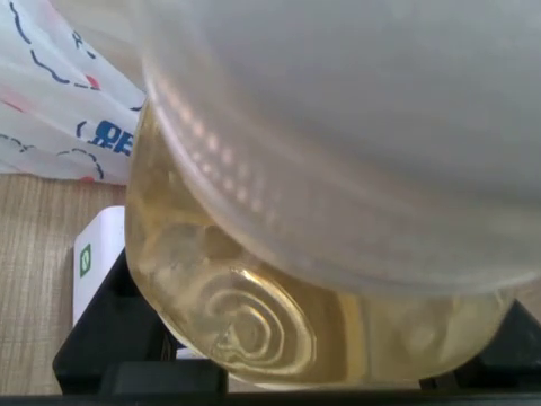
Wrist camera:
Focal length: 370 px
[request] Find the real distance, not the image one, between the bag at 14,91 and the point at 99,60.
[reply] About 5.3 centimeters.
[request] Tell me the distance from the viewpoint to the point at 26,265.
[reply] About 21.8 centimeters.
[request] Now find how far the scanner at 92,245 is from the point at 27,346.
[reply] About 6.4 centimeters.
[request] please estimate depth for the scanner at 92,245
[reply] About 21.7 centimeters.
[request] Which is the more faraway one, the point at 60,218 or the bag at 14,91?
[reply] The point at 60,218.
[request] Give me the depth of the point at 33,266.
[reply] About 22.0 centimeters.
[request] What's the distance to the point at 27,346 from the camera position?
[reply] About 19.6 centimeters.
